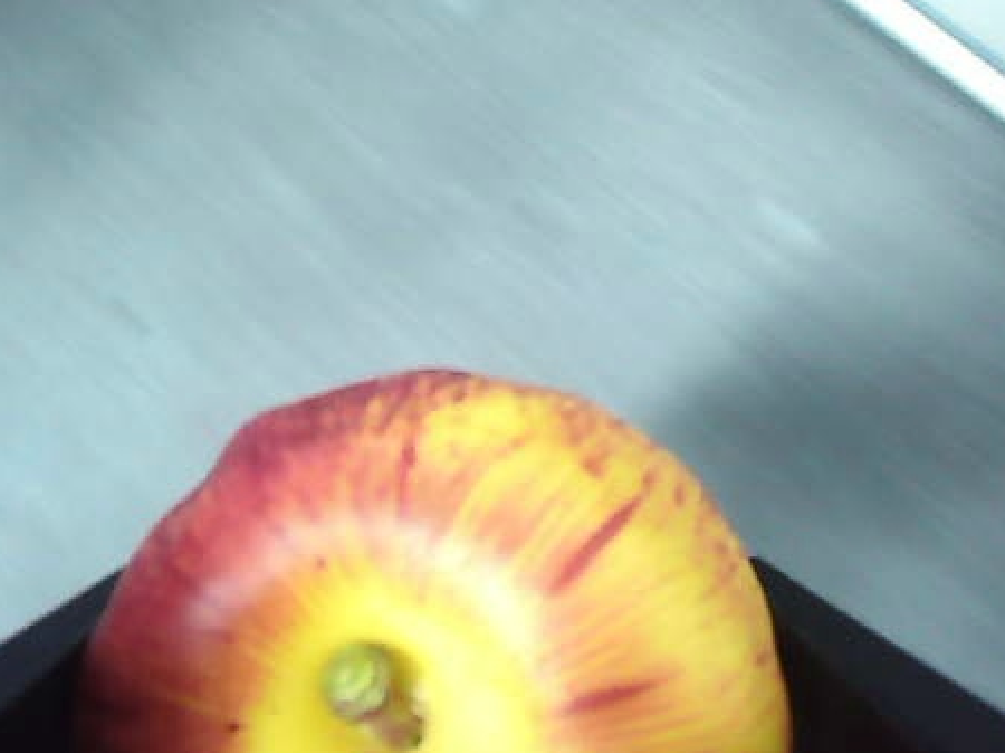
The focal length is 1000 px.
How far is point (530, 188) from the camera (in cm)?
28.6
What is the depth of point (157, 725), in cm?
8.7
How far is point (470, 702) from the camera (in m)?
0.082
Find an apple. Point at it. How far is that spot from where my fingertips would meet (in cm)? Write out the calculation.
Where the fingertips would meet: pixel (443, 596), depth ~ 12.3 cm
Apple: pixel (436, 642), depth ~ 8.3 cm
Forward = object depth - fingertip depth = 8.3 - 12.3 = -4.0 cm
Right of the fingertips ~ -0.1 cm
Down from the fingertips ~ -0.6 cm
Distance = sqrt(forward**2 + right**2 + down**2) = sqrt((-4.0)**2 + (-0.1)**2 + (-0.6)**2) = 4.0 cm
